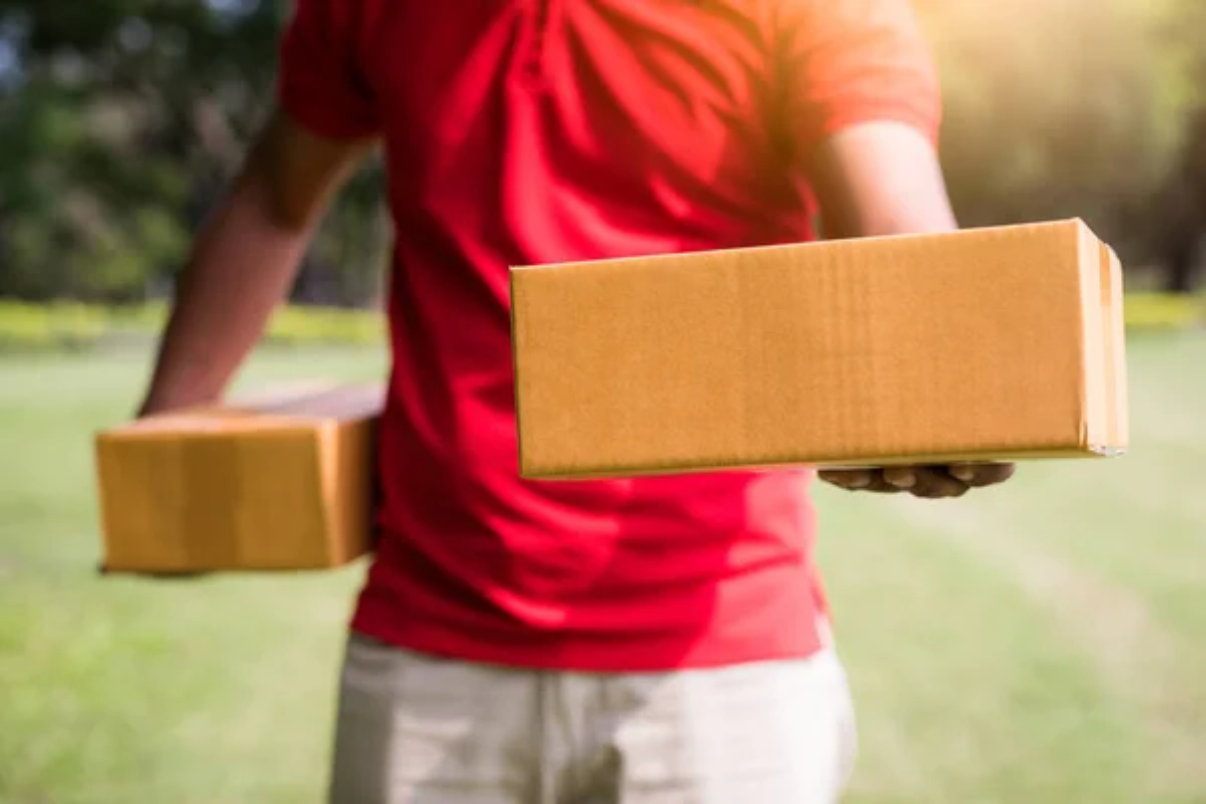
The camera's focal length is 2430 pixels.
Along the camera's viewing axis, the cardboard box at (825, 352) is 1.13 m out.
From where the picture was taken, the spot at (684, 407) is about 1.15 m away.
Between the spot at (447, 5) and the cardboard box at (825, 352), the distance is 0.42 m.
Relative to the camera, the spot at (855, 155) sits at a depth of 1.26 m.
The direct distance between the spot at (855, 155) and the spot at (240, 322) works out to 0.58 m.
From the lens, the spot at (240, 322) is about 1.69 m away.
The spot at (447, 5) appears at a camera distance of 1.44 m.
